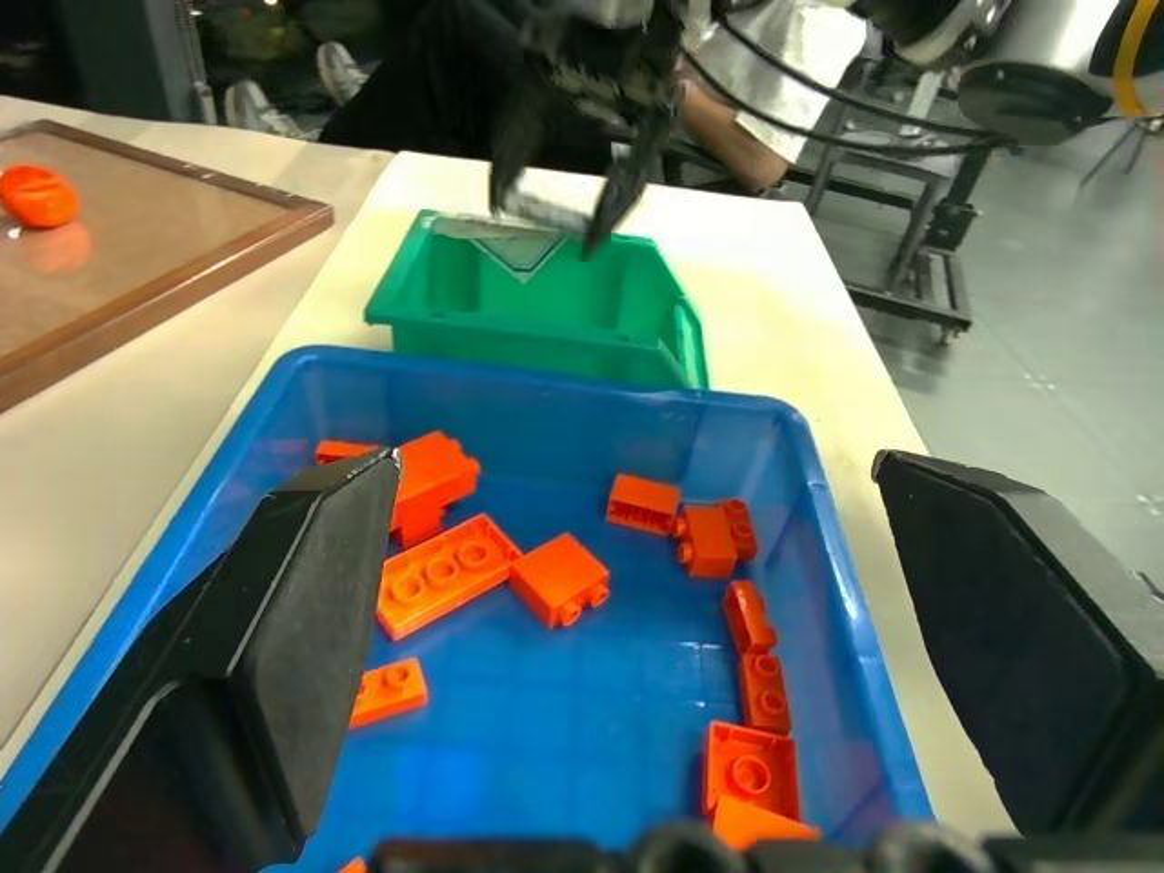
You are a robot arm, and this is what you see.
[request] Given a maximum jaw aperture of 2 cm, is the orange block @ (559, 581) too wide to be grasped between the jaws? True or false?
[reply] true
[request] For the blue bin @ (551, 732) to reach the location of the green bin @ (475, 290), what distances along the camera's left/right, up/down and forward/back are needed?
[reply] 5.2 cm left / 19.0 cm up / 17.5 cm forward
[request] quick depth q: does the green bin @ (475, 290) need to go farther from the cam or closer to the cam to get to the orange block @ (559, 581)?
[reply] closer
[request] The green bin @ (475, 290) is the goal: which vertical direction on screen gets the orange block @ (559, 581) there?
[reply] up
